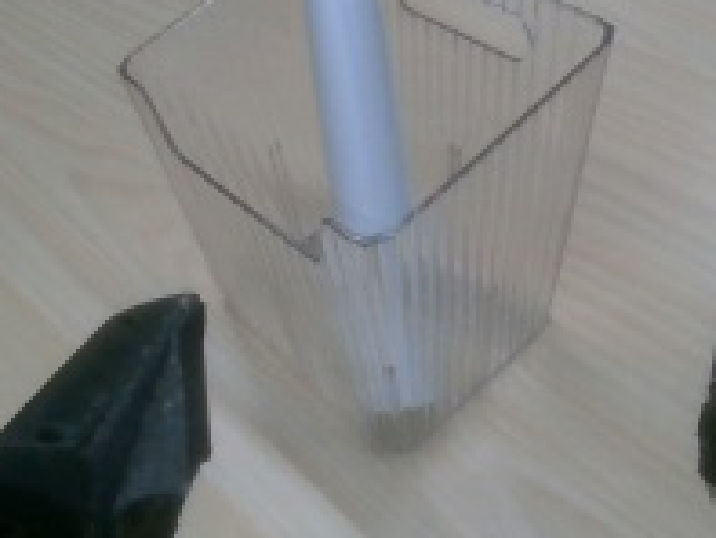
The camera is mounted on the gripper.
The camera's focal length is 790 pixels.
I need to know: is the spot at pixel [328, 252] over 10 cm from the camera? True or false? True
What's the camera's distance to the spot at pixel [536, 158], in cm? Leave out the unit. 19.9
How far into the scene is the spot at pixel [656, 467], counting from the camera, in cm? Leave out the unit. 24.5
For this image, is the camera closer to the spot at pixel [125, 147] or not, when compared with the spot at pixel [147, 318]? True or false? False
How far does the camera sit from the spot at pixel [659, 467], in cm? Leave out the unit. 24.5
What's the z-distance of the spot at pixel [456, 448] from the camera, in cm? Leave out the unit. 25.6
